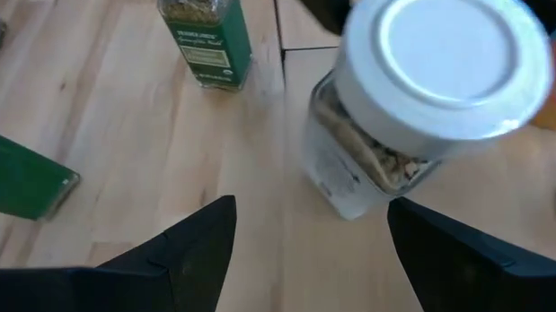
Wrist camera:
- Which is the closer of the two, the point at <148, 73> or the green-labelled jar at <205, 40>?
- The green-labelled jar at <205, 40>, by the look of it.
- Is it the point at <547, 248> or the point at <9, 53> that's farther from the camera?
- The point at <9, 53> is farther.
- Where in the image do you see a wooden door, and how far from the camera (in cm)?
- I don't see the wooden door anywhere in the frame.
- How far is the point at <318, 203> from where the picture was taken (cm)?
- 16.0 cm or so.
